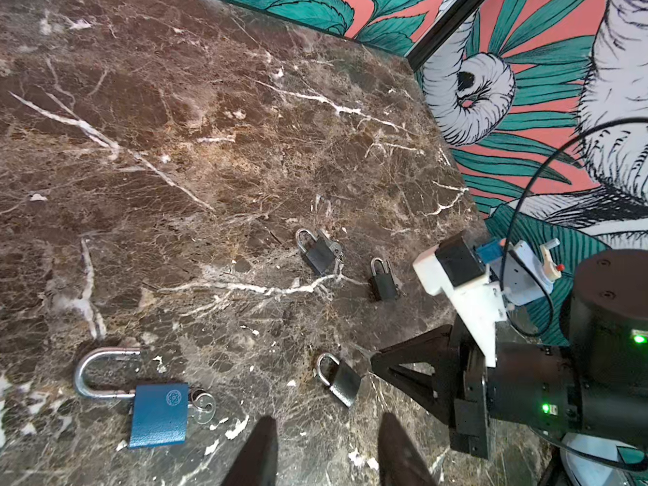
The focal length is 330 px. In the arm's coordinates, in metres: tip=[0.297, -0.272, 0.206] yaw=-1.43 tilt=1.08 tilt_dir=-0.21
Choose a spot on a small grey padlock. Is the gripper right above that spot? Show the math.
Small grey padlock: at (341, 379)
Spot straight below the gripper: (175, 438)
Offset right in the picture ≈ 0.143 m
Offset up in the picture ≈ 0.046 m
Picture right, in the arm's axes = (cos(yaw), sin(yaw)) = (cos(-1.43), sin(-1.43)) = (0.140, -0.990)
Picture up, in the arm's axes = (-sin(yaw), cos(yaw)) = (0.990, 0.140)
Move = offset right × picture right + offset up × picture up = 0.143 × (0.140, -0.990) + 0.046 × (0.990, 0.140) = (0.066, -0.135) m
New position = tip + move = (0.297, -0.272) + (0.066, -0.135) = (0.363, -0.407) m
Distance to move = √(0.066² + (-0.135)²) = 0.150 m
Lined up (within 0.02 m)? 0.150 ≥ 0.02, so no
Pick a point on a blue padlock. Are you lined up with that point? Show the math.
Blue padlock: at (159, 415)
Spot straight below the gripper: (175, 438)
Offset right in the picture ≈ -0.012 m
Offset up in the picture ≈ 0.013 m
Picture right, in the arm's axes = (cos(yaw), sin(yaw)) = (cos(-1.43), sin(-1.43)) = (0.140, -0.990)
Picture up, in the arm's axes = (-sin(yaw), cos(yaw)) = (0.990, 0.140)
Move = offset right × picture right + offset up × picture up = -0.012 × (0.140, -0.990) + 0.013 × (0.990, 0.140) = (0.011, 0.014) m
New position = tip + move = (0.297, -0.272) + (0.011, 0.014) = (0.308, -0.258) m
Distance to move = √(0.011² + 0.014²) = 0.018 m
Lined up (within 0.02 m)? 0.018 < 0.02, so yes
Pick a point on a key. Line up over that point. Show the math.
Key: at (200, 408)
Spot straight below the gripper: (175, 438)
Offset right in the picture ≈ 0.018 m
Offset up in the picture ≈ 0.019 m
Picture right, in the arm's axes = (cos(yaw), sin(yaw)) = (cos(-1.43), sin(-1.43)) = (0.140, -0.990)
Picture up, in the arm's axes = (-sin(yaw), cos(yaw)) = (0.990, 0.140)
Move = offset right × picture right + offset up × picture up = 0.018 × (0.140, -0.990) + 0.019 × (0.990, 0.140) = (0.021, -0.015) m
New position = tip + move = (0.297, -0.272) + (0.021, -0.015) = (0.318, -0.287) m
Distance to move = √(0.021² + (-0.015)²) = 0.026 m
Lined up to begin with (within 0.02 m)? 0.026 ≥ 0.02, so no
